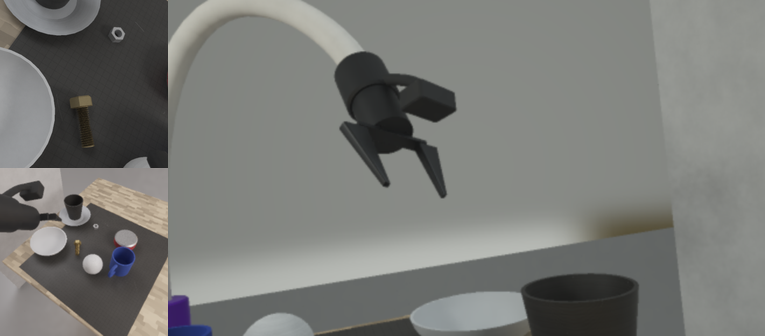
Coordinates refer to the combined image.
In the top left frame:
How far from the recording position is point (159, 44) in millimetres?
336

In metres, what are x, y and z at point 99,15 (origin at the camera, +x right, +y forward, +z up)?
(0.024, 0.307, 0.104)

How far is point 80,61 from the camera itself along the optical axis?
276mm

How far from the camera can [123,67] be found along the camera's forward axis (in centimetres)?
29.9

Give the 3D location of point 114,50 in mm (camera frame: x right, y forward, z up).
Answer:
(44, 301, 49)

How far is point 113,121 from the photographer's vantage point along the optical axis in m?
0.273

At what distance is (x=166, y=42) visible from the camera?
34.1 centimetres

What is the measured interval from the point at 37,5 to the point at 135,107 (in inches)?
7.68

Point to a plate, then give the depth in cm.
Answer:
(53, 18), 27.2 cm

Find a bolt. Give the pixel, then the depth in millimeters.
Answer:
(82, 110), 241 millimeters

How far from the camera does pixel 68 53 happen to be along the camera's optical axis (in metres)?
0.272

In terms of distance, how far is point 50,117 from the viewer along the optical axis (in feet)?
0.694

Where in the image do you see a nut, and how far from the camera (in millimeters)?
[118,32], 305 millimeters

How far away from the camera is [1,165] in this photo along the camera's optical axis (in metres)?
0.196
